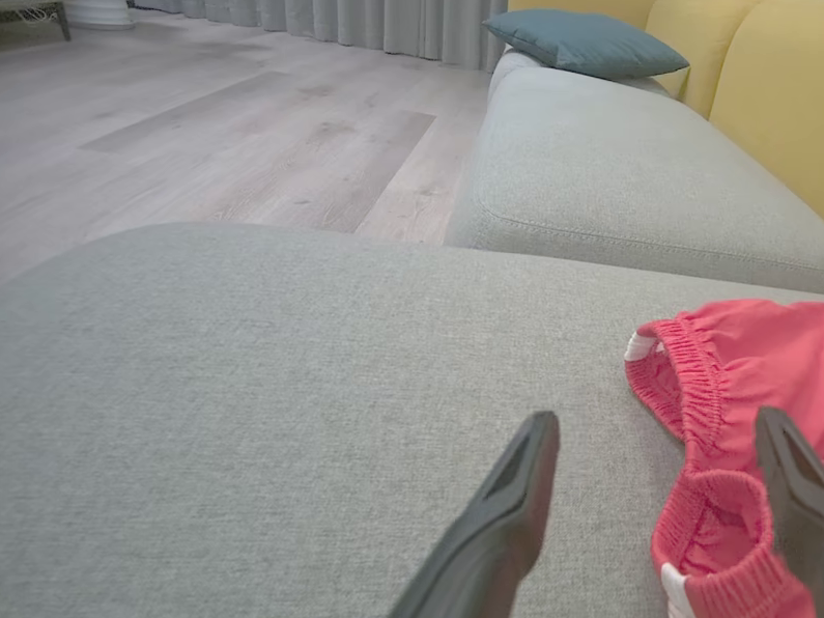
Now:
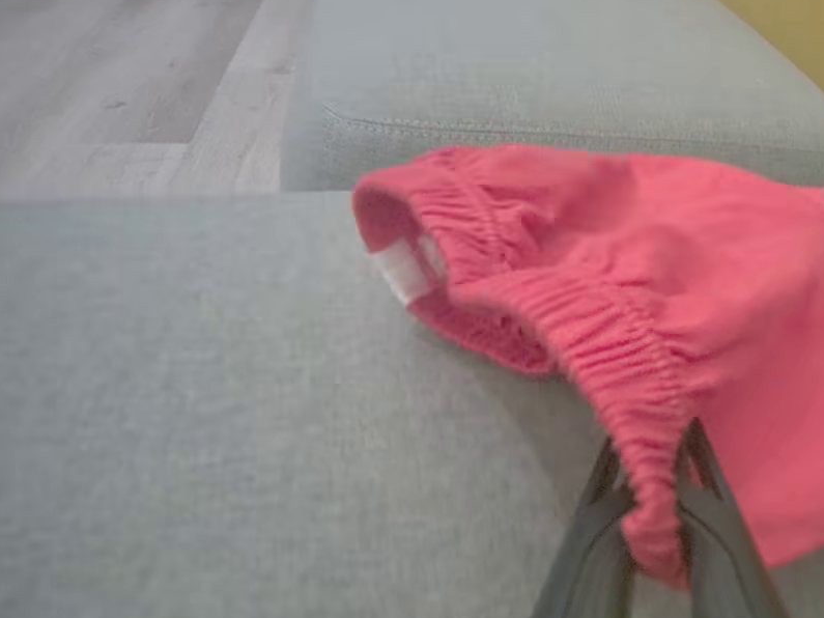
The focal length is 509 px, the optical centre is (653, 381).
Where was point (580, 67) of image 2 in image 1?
[655, 201]
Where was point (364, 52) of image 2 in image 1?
[515, 180]
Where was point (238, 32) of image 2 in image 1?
[397, 163]
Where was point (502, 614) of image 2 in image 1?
[585, 411]
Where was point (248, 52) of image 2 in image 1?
[403, 177]
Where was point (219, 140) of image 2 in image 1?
[374, 235]
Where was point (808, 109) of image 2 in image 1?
[820, 241]
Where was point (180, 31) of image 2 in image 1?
[355, 157]
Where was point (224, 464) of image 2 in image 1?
[460, 341]
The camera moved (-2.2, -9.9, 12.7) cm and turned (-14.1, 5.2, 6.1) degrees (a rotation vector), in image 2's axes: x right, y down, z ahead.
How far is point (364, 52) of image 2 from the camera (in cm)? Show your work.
Match in image 1: (515, 180)
Lens distortion: too large to triangulate
Depth by eye ~ 39.1 cm
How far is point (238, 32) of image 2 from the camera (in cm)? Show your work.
Match in image 1: (397, 163)
Lens distortion: too large to triangulate
Depth by eye ~ 113.4 cm
